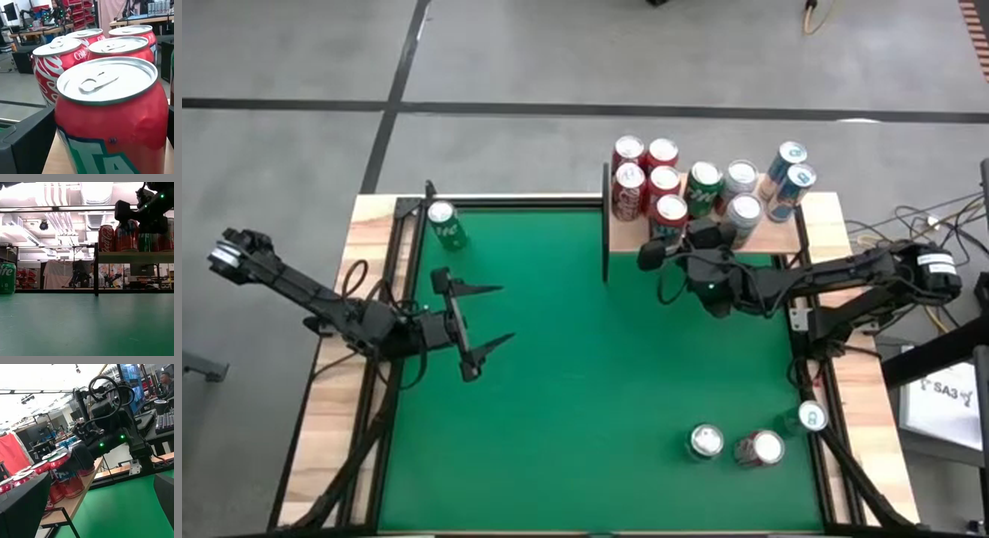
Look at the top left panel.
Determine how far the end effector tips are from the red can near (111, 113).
About 39mm from the red can near (111, 113).

